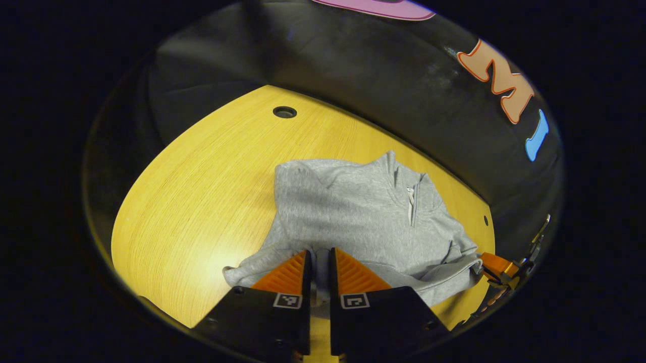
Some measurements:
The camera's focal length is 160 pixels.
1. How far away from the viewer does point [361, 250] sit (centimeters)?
About 19.0 cm.
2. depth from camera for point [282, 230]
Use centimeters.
About 17.4 cm.
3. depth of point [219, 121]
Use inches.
About 10.2 in.
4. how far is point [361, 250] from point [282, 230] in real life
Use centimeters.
About 10.5 cm.
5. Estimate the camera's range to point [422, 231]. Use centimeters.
About 23.7 cm.
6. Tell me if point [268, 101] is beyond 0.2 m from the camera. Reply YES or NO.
YES.
